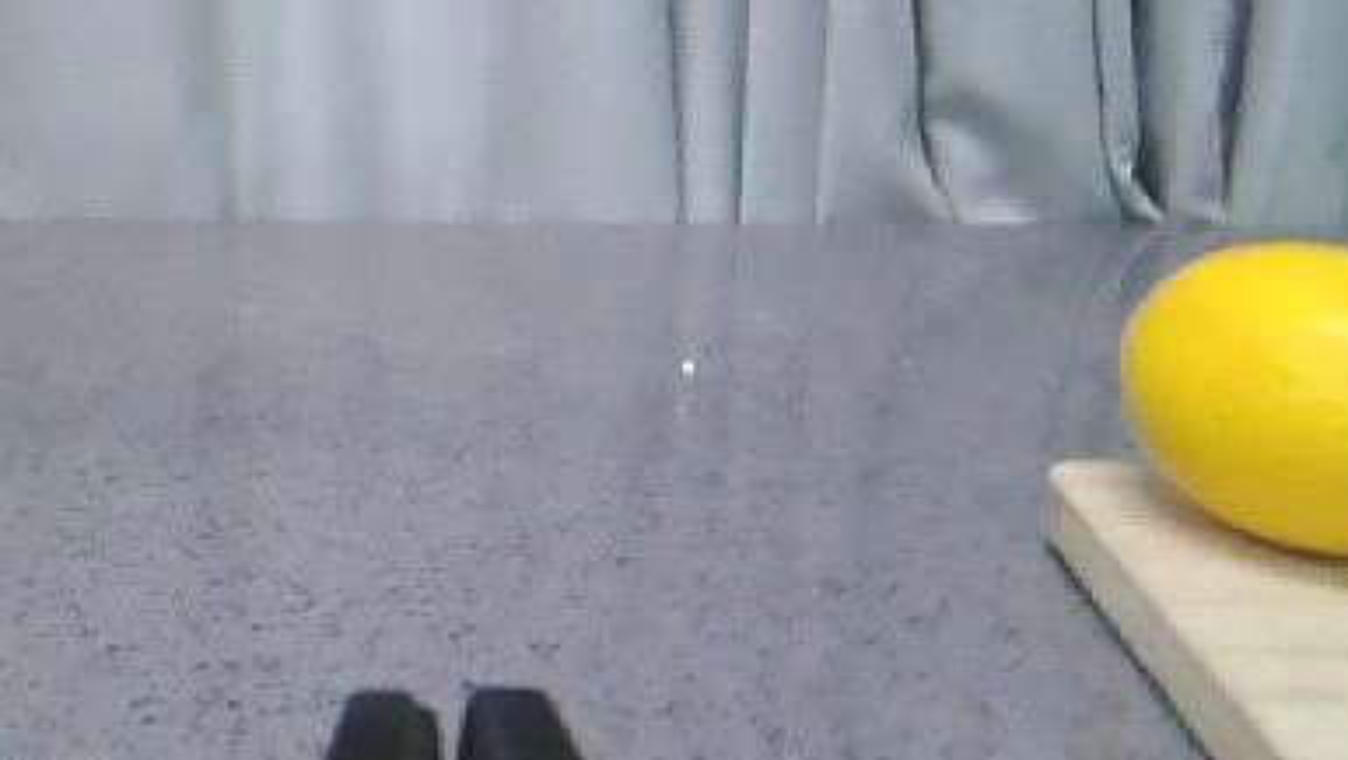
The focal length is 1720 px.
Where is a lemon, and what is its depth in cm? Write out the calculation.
Pixel: (1332, 394)
Edges: (1328, 246), (1328, 551)
Apparent span = 551 − 246 = 305 px
Real span ≈ 6.6 cm
Distance from the camera = focal length × real span ÷ apparent span = 1720 × 6.6 ÷ 305 = 37.2 cm
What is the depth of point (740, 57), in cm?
74.1
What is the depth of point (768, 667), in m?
0.371
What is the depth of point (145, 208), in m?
0.760
